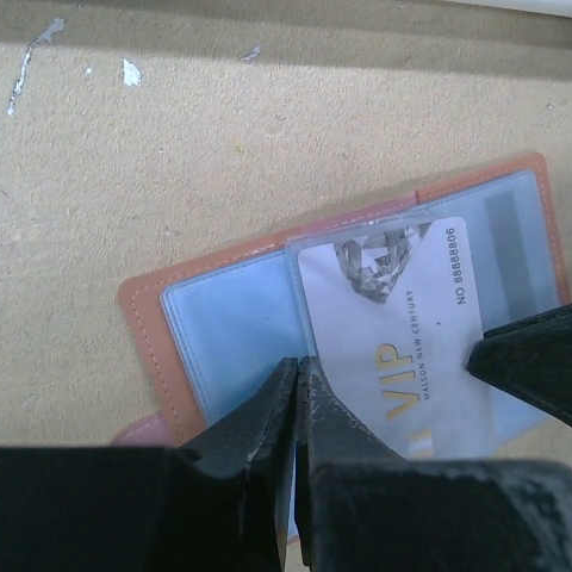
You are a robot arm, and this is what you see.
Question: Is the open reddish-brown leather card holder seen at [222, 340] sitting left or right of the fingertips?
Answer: I'd say left.

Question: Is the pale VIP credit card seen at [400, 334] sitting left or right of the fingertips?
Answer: I'd say right.

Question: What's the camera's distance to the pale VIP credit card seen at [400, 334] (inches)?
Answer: Maybe 6.5 inches.

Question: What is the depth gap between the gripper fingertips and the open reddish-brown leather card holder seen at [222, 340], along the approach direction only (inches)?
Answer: 0.3 inches or so.

